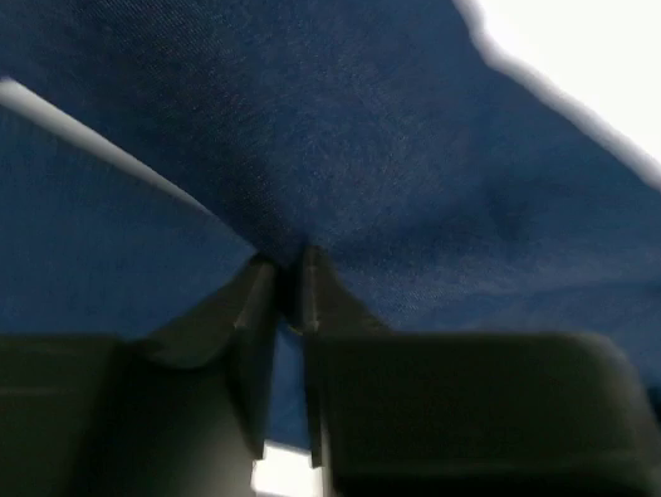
- How far apart are the fingertips and the denim?
- 7.0 centimetres
